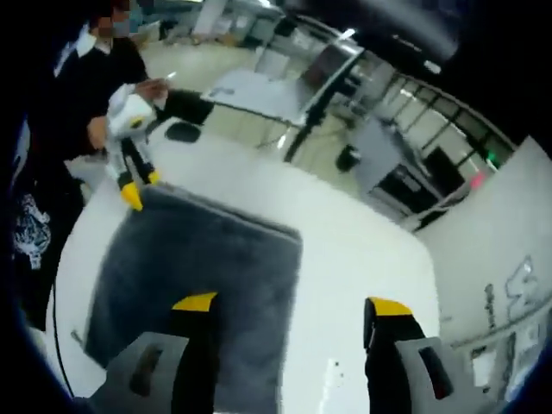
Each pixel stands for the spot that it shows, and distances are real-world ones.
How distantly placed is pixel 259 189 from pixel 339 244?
230 millimetres

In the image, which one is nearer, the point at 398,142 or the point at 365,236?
the point at 365,236

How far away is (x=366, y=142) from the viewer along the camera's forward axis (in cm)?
214.3

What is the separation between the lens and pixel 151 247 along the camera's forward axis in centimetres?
22.9

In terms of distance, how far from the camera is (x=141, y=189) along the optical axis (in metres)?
0.264

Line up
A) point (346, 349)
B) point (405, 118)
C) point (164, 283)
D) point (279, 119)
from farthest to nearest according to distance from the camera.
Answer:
point (405, 118)
point (279, 119)
point (346, 349)
point (164, 283)

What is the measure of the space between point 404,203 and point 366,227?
190.5 centimetres

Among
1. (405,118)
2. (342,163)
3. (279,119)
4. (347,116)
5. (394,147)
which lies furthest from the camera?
(405,118)

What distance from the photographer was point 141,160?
0.224m

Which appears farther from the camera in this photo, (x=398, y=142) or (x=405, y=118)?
(x=405, y=118)

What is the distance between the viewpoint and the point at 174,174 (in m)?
0.323

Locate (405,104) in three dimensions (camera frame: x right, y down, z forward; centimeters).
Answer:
(306.2, -288.9, 338.0)

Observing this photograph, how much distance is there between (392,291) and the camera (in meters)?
0.433

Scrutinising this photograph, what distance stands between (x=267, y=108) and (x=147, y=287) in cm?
44.1

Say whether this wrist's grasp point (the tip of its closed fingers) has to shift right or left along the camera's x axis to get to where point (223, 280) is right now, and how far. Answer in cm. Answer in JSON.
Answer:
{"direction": "left", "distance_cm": 11.2}

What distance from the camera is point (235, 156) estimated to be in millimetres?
427

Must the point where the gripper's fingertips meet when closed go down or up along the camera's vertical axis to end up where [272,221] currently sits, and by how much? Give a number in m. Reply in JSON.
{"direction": "up", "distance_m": 0.044}

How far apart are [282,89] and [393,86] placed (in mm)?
4883

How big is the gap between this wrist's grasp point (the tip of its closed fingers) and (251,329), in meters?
0.177

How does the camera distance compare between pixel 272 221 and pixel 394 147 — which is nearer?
pixel 272 221

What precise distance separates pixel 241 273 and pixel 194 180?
21.2 cm

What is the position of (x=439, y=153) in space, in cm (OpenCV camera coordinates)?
(271.7, -110.9, 231.0)

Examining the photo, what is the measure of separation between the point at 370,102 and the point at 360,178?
263.8cm

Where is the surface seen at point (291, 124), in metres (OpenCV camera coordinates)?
(0.009, -0.219, 0.403)

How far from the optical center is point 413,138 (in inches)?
126.31

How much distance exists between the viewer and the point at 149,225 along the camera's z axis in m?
0.243

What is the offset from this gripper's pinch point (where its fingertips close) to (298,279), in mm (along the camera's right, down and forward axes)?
(9, 65, 205)
